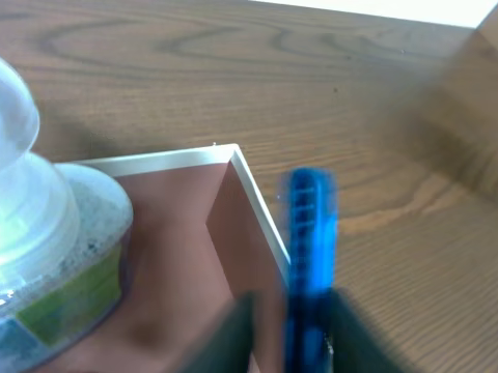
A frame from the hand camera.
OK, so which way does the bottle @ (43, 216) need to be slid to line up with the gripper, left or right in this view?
right
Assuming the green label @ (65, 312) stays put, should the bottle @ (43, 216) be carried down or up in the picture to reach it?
down
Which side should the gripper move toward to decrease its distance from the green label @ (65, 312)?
left
